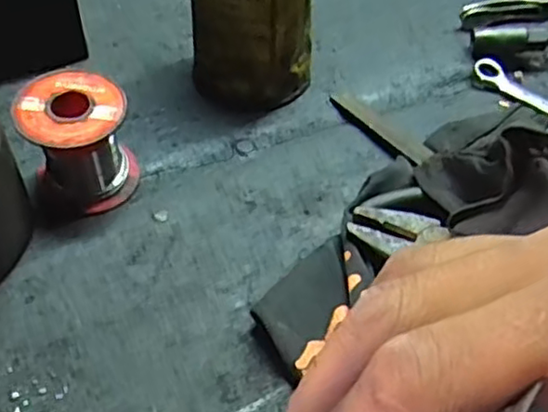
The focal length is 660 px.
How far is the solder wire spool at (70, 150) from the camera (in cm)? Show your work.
Edges: (75, 69), (75, 216)
Physical span ≈ 7.6 cm
Apparent span = 216 − 69 = 147 px
Depth = focal length × physical span / apparent span = 660 × 7.6 / 147 = 34.1 cm
